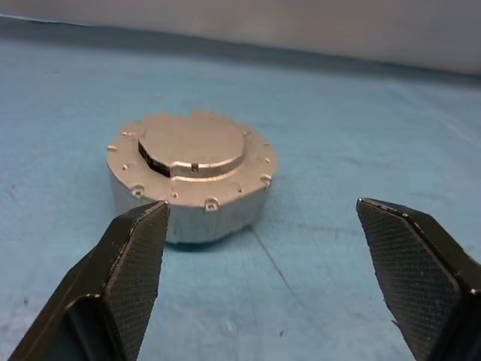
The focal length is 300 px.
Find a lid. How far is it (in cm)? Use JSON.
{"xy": [192, 144], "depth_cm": 18.2}
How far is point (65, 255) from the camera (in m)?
0.174
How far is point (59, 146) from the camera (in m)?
0.250
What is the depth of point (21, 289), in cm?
15.6
